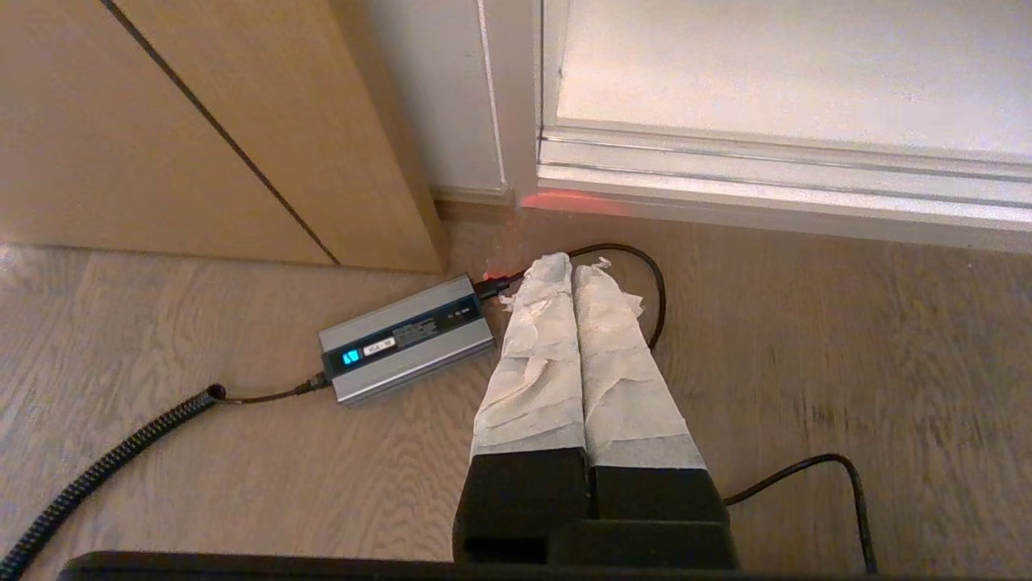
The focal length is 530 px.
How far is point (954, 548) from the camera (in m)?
0.641
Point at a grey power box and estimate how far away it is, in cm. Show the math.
Position in the image: (384, 348)
Edges: (324, 372), (481, 310)
Size in the image = sqrt((481 - 324)**2 + (372 - 310)**2) = 169 px
Physical size ~ 22.2 cm
Depth = focal length * physical size / size in the image = 530 * 22.2 / 169 = 69.6 cm
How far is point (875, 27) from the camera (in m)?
0.824
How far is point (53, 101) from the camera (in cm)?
46.9
